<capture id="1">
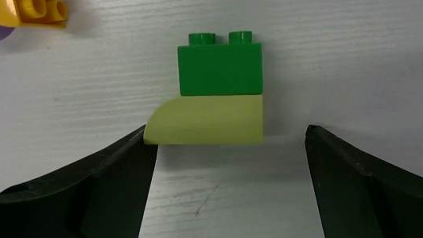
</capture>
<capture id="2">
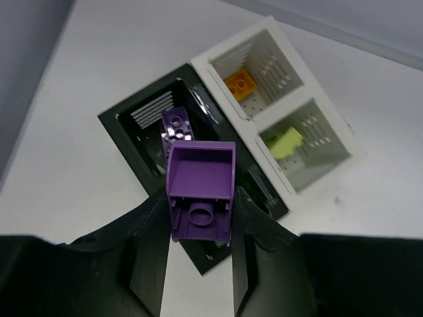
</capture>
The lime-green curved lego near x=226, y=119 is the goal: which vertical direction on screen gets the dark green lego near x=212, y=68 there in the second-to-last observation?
Down
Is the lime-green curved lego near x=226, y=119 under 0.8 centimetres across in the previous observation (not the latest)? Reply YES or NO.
NO
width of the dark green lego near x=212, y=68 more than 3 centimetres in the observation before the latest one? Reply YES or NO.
NO
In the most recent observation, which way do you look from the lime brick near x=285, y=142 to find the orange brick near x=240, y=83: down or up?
Up
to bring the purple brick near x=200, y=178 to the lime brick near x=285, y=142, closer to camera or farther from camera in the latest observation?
Farther
